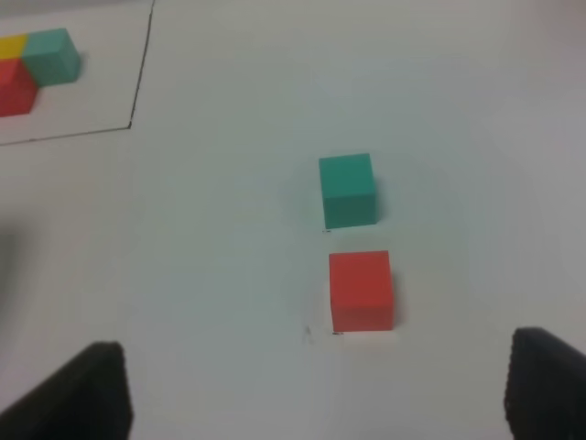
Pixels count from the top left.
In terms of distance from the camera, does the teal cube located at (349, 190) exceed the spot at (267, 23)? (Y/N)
N
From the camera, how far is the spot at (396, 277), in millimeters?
About 385 millimeters
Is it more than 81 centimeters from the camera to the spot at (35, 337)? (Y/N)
N
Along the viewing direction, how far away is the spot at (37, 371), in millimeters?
About 374 millimeters
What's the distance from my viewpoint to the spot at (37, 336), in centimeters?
About 39.1 centimeters
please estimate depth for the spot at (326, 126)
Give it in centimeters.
About 49.0 centimeters
